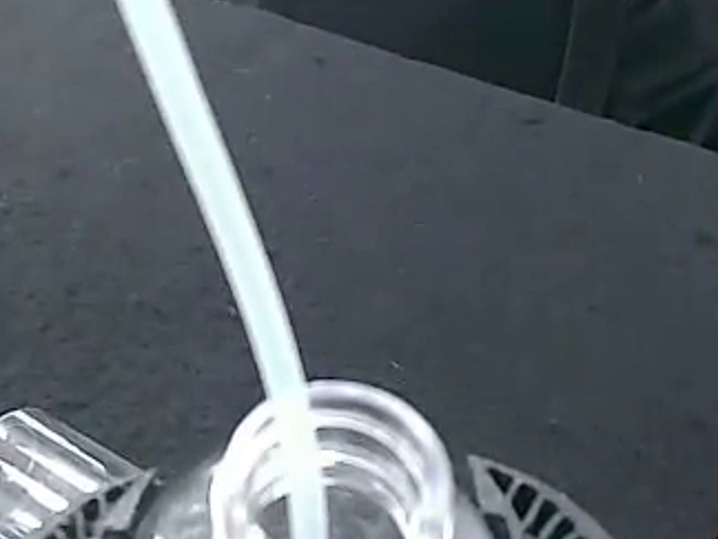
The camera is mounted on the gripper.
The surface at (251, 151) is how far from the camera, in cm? 42.7 centimetres
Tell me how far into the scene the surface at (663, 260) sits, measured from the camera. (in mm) 385 millimetres
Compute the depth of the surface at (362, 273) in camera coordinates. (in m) 0.375 metres
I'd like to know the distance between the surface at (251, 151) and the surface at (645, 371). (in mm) 185 millimetres
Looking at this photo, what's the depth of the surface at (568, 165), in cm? 42.4 centimetres
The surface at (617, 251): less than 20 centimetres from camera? no
